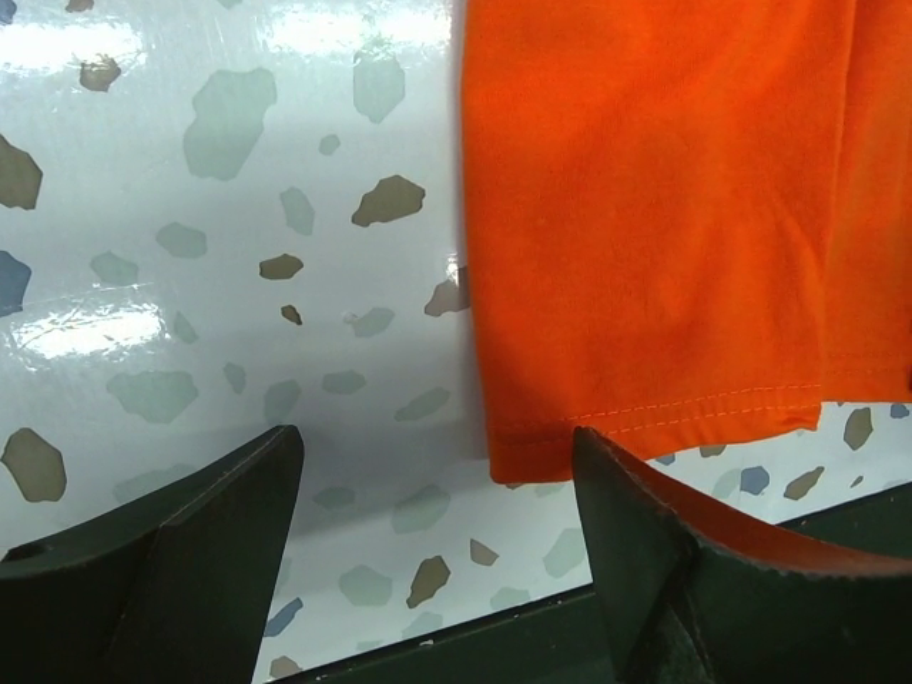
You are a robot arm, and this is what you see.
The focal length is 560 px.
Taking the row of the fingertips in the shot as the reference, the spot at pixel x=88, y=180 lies above it.
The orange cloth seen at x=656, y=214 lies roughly 8.6 centimeters from the fingertips.
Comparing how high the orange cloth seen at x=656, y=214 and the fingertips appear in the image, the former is higher.
